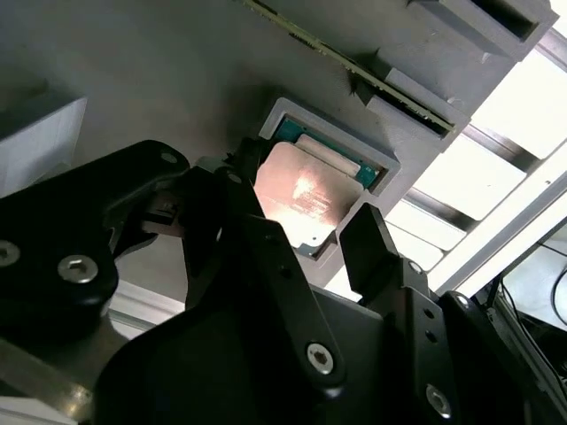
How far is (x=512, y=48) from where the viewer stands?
0.11 m

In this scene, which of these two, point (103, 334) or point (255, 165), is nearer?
point (103, 334)

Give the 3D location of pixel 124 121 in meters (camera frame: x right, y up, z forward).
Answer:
(-0.066, 0.037, 0.147)

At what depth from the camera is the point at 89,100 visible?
142mm

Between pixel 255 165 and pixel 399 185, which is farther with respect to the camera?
pixel 399 185

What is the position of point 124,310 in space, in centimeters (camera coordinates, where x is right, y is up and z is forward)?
(-9.9, -6.2, 21.9)

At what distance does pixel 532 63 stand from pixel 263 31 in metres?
0.11

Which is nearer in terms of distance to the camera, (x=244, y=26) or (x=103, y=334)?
(x=103, y=334)

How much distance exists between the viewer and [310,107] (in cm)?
14.0

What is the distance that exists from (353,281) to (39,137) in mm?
125

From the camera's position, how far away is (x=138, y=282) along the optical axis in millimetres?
197

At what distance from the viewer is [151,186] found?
0.09 meters

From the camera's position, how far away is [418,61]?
13.2 cm

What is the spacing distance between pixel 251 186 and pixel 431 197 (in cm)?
10.4

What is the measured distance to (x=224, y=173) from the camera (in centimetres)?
11.4

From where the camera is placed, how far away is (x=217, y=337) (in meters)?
0.07

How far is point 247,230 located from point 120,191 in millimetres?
31

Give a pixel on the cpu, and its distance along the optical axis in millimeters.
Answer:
(301, 196), 147 millimeters
